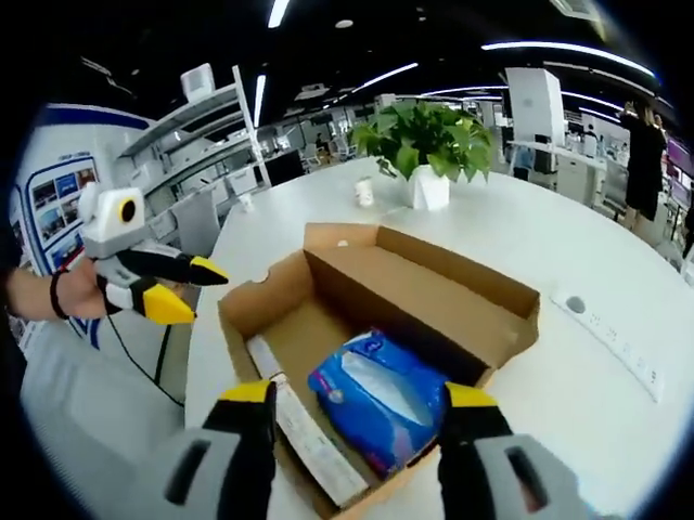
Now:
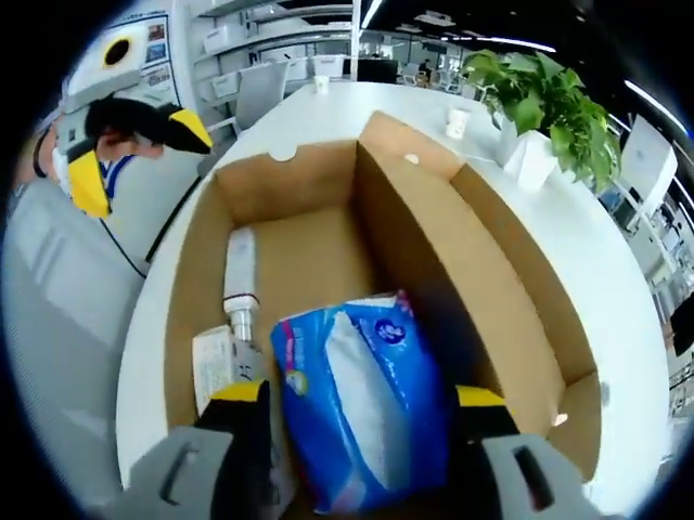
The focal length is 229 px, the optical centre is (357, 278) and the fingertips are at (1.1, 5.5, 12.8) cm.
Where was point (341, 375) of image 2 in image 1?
[360, 379]
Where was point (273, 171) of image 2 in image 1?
[258, 292]
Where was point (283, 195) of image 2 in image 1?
[271, 306]
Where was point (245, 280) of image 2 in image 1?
[274, 364]
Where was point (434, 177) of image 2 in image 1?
[362, 248]
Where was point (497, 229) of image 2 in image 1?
[420, 258]
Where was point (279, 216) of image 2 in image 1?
[273, 321]
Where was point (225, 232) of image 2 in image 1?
[242, 344]
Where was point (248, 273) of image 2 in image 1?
[273, 360]
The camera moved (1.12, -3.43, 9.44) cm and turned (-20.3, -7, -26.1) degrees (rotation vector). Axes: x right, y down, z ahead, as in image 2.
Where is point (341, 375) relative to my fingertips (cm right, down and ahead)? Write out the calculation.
Match in image 1: (360, 379)
Lens distortion: small
Corrected for the turn = (360, 379) rotated by (20.3, 7, 26.1) degrees = (362, 292)
Shift in y = 292 - 375 = -83 px
Pixels from centre = 292 - 278 = 14 px
Depth = (focal length · move down - pixels from centre · move ahead) / shift = (229 · (-3.43) - 14 · 9.44) / (-83) = (-785.47 - 132.16) / (-83) = -917.63 / (-83) = 11.1 cm
Right of the camera ≈ -0.8 cm
Down from the camera ≈ 5.0 cm
Offset = (right, down, depth) - fingertips = (-0.8, 5.0, 11.1) - (1.1, 5.5, 12.8) = (-1.9, -0.5, -1.7) cm
Between the fingers? yes
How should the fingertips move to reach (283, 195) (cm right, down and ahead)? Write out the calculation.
Match in image 1: (271, 306)
Lens distortion: small
Corrected for the turn = (271, 306) rotated by (20.3, 7, 26.1) degrees = (313, 192)
Shift in x = 313 - 283 = 30 px
Pixels from centre = 313 - 357 = -44 px
Depth = (focal length · move right - pixels from centre · move ahead) / shift = (229 · 1.12 - (-44) · 9.44) / 30 = (256.48 - (-415.36)) / 30 = 671.84 / 30 = 22.4 cm
Right of the camera ≈ -7.9 cm
Down from the camera ≈ -8.9 cm
Offset = (right, down, depth) - fingertips = (-7.9, -8.9, 22.4) - (1.1, 5.5, 12.8) = (-9.0, -14.4, 9.6) cm
Between the fingers? no
